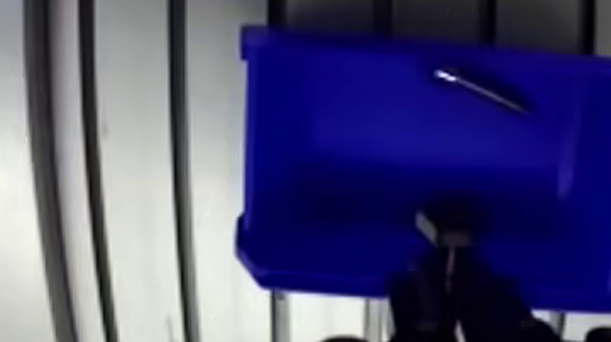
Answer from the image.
Operator: How far back from the lens is the slim bolt at column 478, row 88 in mm?
Robot: Roughly 291mm.
Operator: What depth does the camera see the surface at column 39, row 298 at in mm?
Robot: Roughly 342mm.
Operator: How far does the surface at column 356, row 187 sit from the slim bolt at column 478, row 88 in mm?
Robot: Roughly 76mm.
Operator: please estimate depth for the surface at column 161, row 68
Give it in mm.
Robot: Roughly 317mm.
Operator: Is the surface at column 303, row 70 less than 400mm away from where the picture was taken? (Y/N)
Robot: Y.
Operator: I'm trying to tell which is farther from the camera, the surface at column 302, row 253 or the surface at column 325, row 190.
Robot: The surface at column 325, row 190.
Operator: Need depth of the surface at column 356, row 187 from the camera. Give it in mm.
Robot: Roughly 316mm.
Operator: Give me the depth of the surface at column 488, row 131. Give it in mm.
Robot: Roughly 303mm.
